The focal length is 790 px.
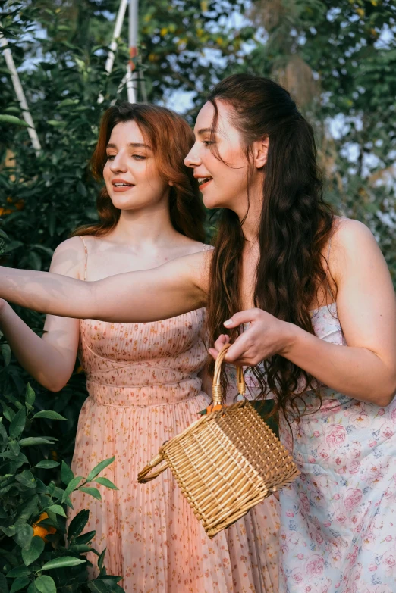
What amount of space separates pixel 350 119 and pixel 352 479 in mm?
4097

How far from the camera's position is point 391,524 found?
1.74 metres

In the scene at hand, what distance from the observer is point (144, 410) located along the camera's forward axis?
2404mm

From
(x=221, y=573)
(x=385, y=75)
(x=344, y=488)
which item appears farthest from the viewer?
(x=385, y=75)

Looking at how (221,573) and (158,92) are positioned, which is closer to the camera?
(221,573)

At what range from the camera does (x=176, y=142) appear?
2.58m

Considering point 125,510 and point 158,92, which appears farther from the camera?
point 158,92

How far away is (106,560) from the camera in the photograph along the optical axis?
223 centimetres

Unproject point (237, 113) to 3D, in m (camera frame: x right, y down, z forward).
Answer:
(0.10, -0.46, 1.97)

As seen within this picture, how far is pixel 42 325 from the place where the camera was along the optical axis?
2543 millimetres

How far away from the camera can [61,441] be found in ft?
8.45

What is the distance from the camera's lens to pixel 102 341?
7.82ft

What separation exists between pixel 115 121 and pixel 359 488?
1.46m

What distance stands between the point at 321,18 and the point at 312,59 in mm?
315

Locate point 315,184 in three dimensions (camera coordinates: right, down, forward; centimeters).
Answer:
(31, -29, 204)

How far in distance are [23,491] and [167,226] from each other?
126 cm

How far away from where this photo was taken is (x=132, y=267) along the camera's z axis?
8.22 ft

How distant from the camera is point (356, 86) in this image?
536 cm

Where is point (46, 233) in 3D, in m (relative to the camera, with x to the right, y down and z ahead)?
(-0.56, -0.23, 2.92)

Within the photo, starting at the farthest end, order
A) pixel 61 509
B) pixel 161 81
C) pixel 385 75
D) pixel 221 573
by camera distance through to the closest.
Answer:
pixel 161 81 → pixel 385 75 → pixel 221 573 → pixel 61 509

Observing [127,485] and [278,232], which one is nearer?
[278,232]

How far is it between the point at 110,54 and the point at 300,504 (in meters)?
2.40

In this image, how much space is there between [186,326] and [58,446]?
58 centimetres
